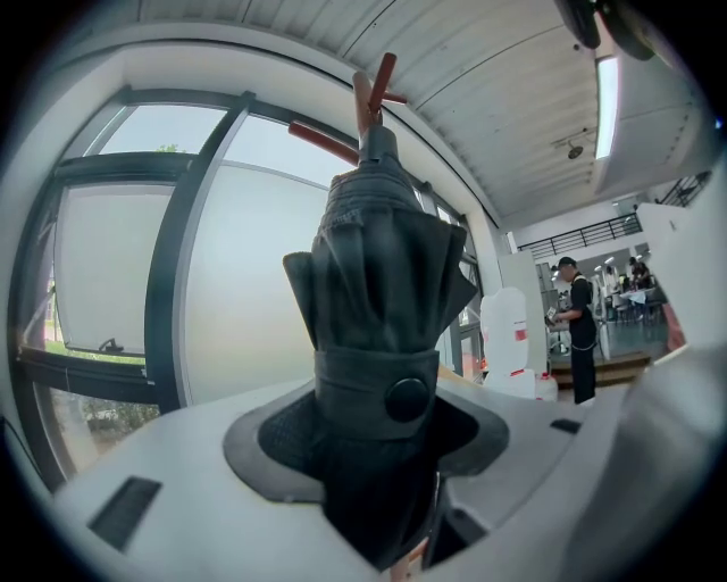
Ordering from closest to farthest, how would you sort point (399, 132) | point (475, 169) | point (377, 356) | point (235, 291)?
1. point (377, 356)
2. point (235, 291)
3. point (399, 132)
4. point (475, 169)

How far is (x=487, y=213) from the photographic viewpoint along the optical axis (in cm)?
217.7

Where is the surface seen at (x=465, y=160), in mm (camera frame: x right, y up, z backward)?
(1127, 1466, -1495)

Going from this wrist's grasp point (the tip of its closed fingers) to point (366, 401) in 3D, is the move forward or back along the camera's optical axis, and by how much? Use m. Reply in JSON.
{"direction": "back", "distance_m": 0.044}

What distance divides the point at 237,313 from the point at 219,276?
154 mm

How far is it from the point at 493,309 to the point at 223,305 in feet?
4.06

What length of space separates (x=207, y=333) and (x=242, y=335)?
0.13 m

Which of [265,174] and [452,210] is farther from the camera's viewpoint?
[452,210]

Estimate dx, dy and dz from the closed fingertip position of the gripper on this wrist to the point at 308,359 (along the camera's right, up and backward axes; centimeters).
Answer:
(-25.1, -24.3, -57.7)

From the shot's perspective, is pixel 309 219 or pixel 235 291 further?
pixel 309 219

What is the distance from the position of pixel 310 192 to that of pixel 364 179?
36.02 inches

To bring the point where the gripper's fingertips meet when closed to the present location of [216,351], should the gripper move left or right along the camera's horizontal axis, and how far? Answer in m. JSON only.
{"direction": "left", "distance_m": 0.535}

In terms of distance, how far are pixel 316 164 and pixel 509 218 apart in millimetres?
3267

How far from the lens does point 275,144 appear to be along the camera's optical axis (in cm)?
74.7

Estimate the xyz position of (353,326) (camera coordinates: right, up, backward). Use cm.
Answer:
(-0.5, -1.5, -7.0)

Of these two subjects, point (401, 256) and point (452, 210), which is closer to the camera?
point (401, 256)

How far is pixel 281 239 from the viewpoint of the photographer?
0.70 metres

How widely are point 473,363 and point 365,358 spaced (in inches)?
83.21

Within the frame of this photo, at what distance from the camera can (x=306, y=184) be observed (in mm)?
820

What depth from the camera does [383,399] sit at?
0.216 feet

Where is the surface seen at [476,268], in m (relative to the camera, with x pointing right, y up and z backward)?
(1.426, 0.281, -1.962)

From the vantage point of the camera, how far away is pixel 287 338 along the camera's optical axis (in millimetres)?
652

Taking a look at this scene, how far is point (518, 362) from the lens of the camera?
2.224 feet

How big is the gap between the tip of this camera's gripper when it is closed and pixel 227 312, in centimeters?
66.0

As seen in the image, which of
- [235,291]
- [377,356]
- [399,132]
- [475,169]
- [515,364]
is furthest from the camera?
[475,169]

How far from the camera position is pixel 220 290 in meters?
0.52

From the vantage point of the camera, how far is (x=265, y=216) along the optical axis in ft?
2.19
